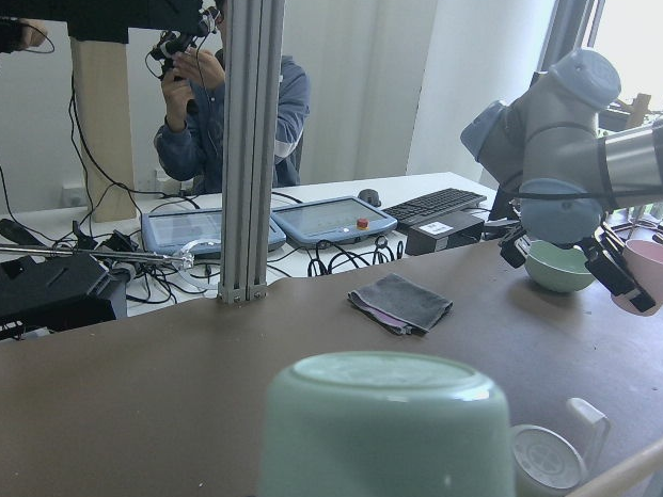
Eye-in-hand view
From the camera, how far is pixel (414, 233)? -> 1191mm.
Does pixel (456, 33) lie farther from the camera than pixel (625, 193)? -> Yes.
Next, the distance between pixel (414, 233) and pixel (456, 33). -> 1599mm.
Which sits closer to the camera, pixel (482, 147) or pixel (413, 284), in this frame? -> Pixel (482, 147).
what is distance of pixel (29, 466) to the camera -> 450mm.
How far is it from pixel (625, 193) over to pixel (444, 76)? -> 2111mm.
